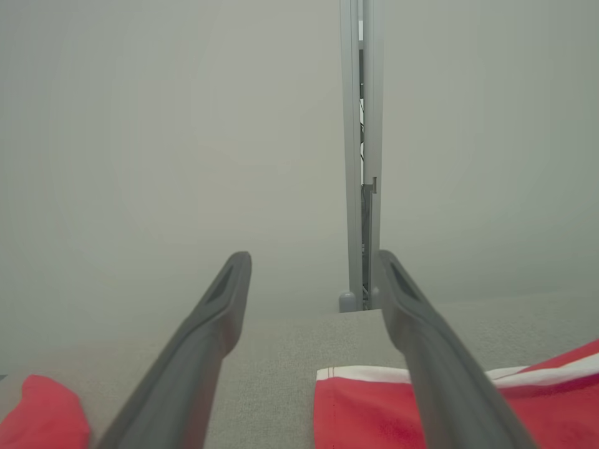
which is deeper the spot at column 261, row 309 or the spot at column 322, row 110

spot at column 261, row 309

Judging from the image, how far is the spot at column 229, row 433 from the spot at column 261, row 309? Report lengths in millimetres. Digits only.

463

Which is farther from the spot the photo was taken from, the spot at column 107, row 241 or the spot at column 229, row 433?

spot at column 107, row 241

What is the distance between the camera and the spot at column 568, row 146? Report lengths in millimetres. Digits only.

593

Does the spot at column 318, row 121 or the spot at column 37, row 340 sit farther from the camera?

spot at column 37, row 340

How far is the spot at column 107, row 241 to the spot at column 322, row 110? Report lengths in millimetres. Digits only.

517

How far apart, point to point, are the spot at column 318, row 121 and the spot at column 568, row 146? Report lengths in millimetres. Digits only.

521

